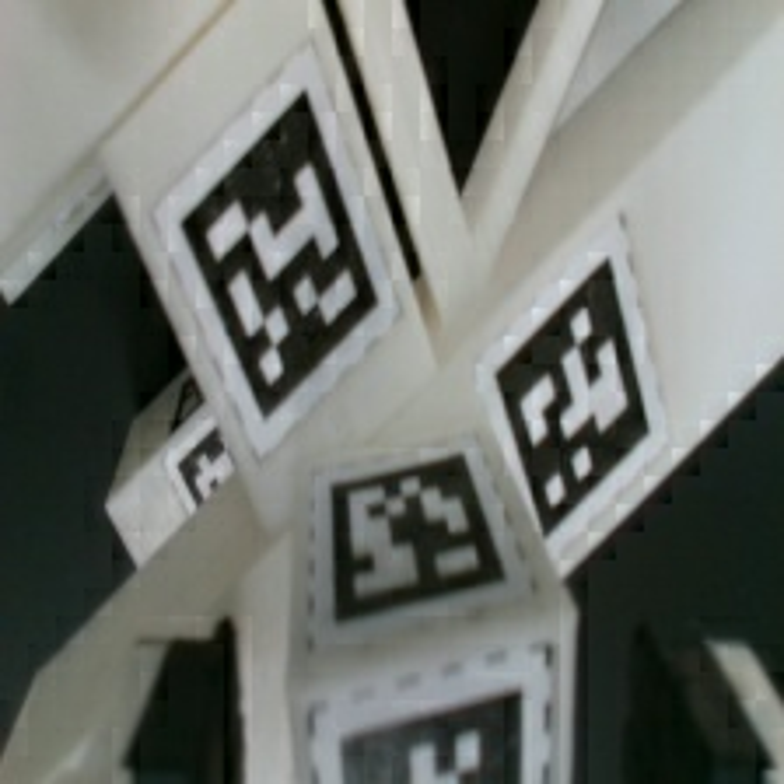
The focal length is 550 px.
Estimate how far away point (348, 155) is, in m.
0.078
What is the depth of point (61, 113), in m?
0.072
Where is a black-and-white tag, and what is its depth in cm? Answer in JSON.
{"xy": [274, 243], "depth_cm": 7.9}
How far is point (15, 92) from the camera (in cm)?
7.0
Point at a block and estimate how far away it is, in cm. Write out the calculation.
Pixel: (435, 638)
Edge pixels: (295, 609), (572, 609)
Span in the image = 572 - 295 = 277 px
Physical span: about 3.1 cm
Distance = focal length * physical span / span in the image = 550 * 3.1 / 277 = 6.2 cm
